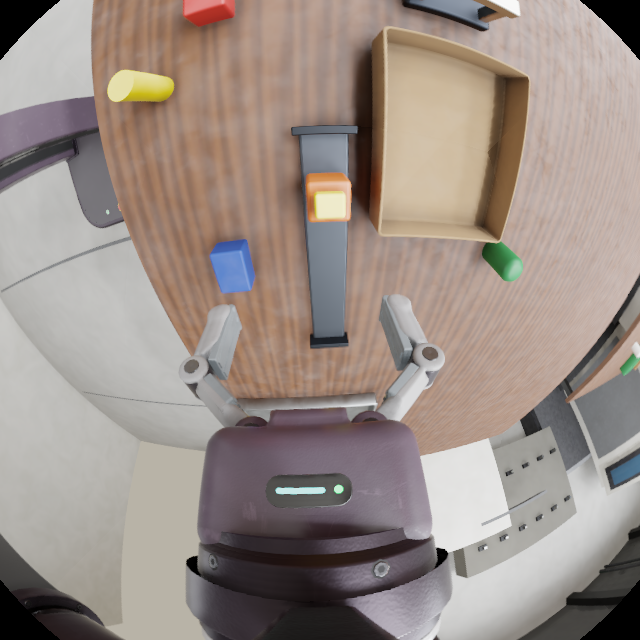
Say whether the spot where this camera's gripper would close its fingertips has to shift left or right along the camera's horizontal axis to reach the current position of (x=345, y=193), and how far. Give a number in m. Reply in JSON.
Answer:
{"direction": "right", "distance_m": 0.032}

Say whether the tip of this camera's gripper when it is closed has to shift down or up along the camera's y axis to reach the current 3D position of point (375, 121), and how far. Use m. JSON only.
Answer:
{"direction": "up", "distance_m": 0.224}

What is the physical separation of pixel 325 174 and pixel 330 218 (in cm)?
6.7

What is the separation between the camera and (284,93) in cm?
20.3

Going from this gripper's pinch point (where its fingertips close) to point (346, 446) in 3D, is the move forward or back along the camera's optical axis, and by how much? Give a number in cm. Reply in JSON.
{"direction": "back", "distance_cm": 6.7}

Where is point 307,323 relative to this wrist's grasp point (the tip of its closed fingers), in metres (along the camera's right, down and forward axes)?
(-0.018, 0.011, 0.345)

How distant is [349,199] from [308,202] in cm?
4.4

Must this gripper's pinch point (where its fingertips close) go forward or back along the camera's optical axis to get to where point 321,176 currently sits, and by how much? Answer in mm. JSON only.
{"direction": "forward", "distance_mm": 129}

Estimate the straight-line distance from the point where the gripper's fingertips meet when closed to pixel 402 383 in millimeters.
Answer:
59

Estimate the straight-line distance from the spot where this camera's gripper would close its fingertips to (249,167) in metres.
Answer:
0.255

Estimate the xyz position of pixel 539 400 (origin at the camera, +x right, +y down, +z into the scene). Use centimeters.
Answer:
(127.6, 46.8, 99.0)

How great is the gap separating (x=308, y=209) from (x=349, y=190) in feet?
0.160

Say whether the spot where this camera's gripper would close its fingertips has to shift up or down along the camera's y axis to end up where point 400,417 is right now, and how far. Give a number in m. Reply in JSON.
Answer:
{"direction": "down", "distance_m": 0.038}

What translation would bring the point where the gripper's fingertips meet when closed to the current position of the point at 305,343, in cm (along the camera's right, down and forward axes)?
(-2.4, 5.3, 38.5)

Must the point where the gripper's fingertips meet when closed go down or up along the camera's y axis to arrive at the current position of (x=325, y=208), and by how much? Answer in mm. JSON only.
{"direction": "up", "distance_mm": 108}

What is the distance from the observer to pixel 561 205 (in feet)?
0.912

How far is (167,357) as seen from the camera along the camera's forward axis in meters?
1.870

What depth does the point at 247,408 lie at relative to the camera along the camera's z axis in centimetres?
63.1

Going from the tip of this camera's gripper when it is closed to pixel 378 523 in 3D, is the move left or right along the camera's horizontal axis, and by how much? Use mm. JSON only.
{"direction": "right", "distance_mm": 18}

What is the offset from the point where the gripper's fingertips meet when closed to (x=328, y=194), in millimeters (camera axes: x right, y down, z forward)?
(14, -120, 105)
